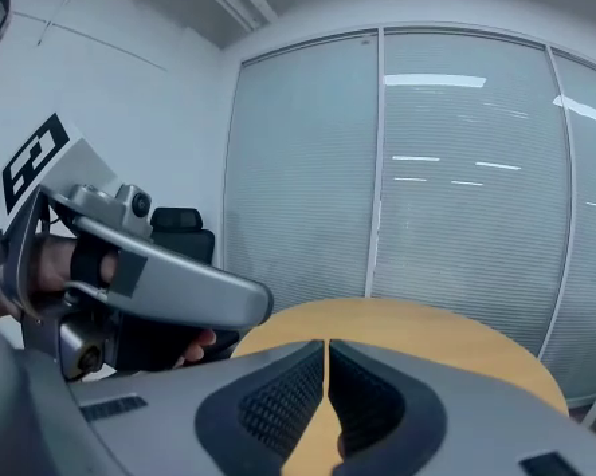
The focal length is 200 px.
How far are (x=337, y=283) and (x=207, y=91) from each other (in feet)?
5.948

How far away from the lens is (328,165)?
110.5 cm

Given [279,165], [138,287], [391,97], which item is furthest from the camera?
[279,165]

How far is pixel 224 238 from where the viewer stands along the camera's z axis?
151.1 centimetres

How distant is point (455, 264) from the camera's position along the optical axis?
2.730 feet

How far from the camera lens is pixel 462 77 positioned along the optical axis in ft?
2.321

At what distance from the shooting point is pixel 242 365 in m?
0.078

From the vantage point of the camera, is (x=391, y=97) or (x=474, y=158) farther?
(x=391, y=97)

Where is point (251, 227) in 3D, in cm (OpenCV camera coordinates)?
(-31.8, -7.3, 138.5)

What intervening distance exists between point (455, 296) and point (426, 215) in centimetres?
46.1

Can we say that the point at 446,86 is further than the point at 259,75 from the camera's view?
No

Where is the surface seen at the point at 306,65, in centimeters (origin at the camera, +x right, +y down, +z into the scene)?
(2.5, -115.6, 111.8)

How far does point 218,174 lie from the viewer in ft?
4.802

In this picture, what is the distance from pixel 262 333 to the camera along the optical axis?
66.0 cm

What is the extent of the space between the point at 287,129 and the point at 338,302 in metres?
1.074

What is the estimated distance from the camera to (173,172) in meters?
1.355

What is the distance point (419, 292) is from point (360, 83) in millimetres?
1236

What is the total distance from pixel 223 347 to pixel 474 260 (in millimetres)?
1444

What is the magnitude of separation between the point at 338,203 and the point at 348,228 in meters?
0.152

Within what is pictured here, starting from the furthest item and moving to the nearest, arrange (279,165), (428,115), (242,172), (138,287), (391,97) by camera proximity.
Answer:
1. (242,172)
2. (279,165)
3. (391,97)
4. (428,115)
5. (138,287)

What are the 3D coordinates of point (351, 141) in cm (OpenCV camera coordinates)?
(28.4, -54.0, 103.5)

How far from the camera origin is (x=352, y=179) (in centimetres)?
105.1
